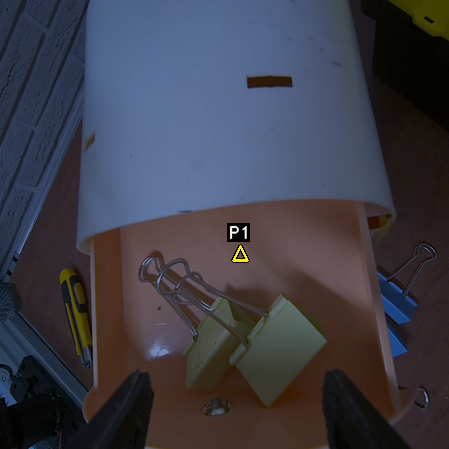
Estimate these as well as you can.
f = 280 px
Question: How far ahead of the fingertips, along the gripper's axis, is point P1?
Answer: About 3.9 inches, forward only.

